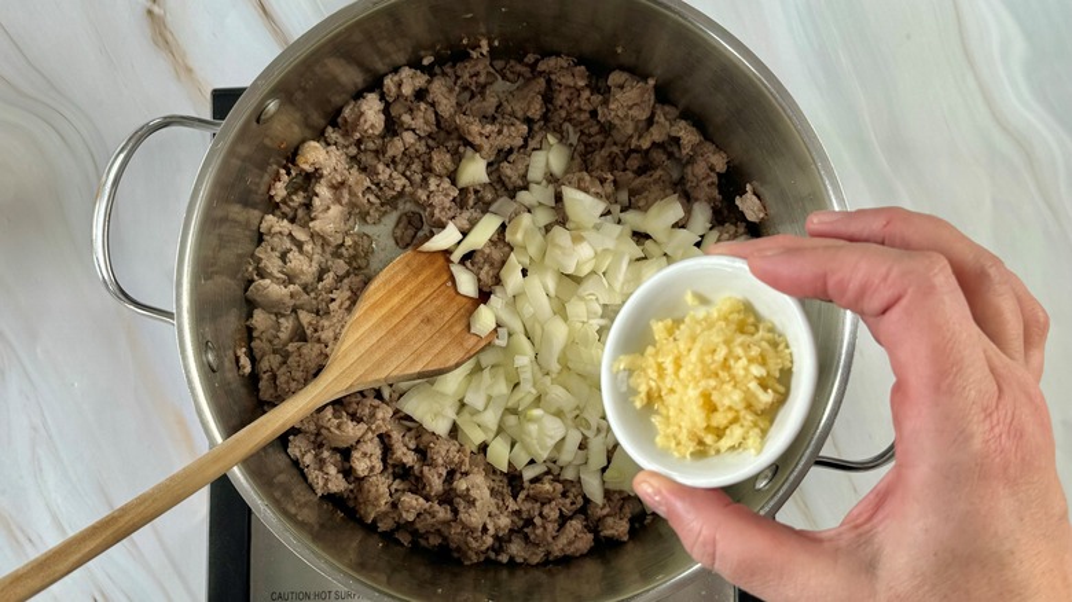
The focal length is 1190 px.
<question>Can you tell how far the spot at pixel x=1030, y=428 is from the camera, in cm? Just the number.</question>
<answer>36.7</answer>
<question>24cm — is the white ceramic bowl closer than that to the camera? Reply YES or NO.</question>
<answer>NO</answer>
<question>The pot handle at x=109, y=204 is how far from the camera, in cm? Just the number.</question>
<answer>45.8</answer>
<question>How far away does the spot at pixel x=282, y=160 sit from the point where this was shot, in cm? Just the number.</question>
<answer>52.1</answer>
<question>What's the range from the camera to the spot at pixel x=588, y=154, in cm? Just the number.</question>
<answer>54.5</answer>
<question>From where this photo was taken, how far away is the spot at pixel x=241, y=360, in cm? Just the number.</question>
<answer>50.6</answer>
